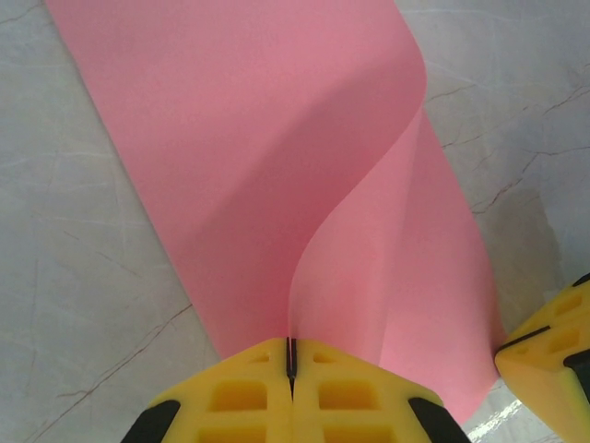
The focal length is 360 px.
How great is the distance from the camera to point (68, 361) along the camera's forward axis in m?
0.10

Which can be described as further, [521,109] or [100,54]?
[521,109]

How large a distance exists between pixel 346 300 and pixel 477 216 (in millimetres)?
58

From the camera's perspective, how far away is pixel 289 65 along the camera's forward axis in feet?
0.36

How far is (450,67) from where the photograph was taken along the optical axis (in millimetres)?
125

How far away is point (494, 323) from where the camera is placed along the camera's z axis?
130mm

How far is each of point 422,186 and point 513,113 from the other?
4.8cm

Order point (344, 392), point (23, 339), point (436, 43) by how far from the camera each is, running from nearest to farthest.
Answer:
point (344, 392)
point (23, 339)
point (436, 43)

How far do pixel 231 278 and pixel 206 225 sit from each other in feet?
0.06

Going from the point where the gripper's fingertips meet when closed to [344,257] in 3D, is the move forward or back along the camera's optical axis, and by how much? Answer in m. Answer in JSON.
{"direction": "forward", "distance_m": 0.022}

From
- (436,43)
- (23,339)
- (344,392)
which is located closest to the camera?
(344,392)

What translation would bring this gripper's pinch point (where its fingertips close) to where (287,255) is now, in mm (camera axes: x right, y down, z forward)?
(-2, -25, 19)

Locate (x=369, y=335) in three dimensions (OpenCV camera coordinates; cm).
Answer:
(2.6, 3.6, 11.7)

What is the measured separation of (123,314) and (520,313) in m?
0.14

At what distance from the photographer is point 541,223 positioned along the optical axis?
136 mm

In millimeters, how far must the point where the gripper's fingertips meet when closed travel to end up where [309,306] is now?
22

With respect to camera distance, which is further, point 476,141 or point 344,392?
point 476,141

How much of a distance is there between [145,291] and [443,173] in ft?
0.34

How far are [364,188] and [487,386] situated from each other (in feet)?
0.28

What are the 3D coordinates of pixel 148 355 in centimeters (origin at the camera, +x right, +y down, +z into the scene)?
(-4.0, 3.8, 10.2)

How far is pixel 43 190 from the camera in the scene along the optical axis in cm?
9.5

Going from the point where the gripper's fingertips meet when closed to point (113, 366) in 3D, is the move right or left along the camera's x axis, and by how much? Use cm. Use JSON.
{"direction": "left", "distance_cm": 5.0}

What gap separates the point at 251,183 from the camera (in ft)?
0.36

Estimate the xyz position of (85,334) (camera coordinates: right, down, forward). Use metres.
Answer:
(-0.056, 0.031, 0.098)

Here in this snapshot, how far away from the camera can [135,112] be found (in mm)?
101

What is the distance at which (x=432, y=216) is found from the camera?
124 millimetres
